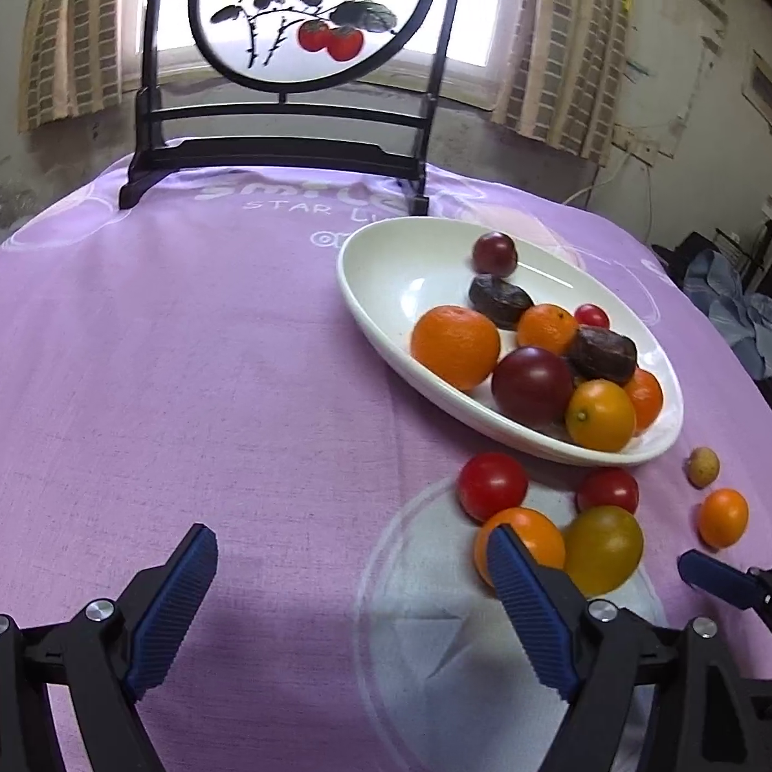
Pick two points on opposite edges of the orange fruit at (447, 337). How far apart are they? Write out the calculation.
Real size ≈ 4.2 cm
Opposite edges: (420, 318), (493, 368)
Apparent size = √((493 − 420)² + (368 − 318)²) = 88 px
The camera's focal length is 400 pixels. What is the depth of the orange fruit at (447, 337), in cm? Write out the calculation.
Distance from the camera = focal length × real size / apparent size = 400 × 4.2 / 88 = 19.1 cm
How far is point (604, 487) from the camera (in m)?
0.157
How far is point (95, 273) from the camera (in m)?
0.247
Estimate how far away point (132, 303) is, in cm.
22.8
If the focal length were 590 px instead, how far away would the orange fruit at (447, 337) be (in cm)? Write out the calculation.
Distance from the camera = focal length × real size / apparent size = 590 × 4.2 / 88 = 28.2 cm
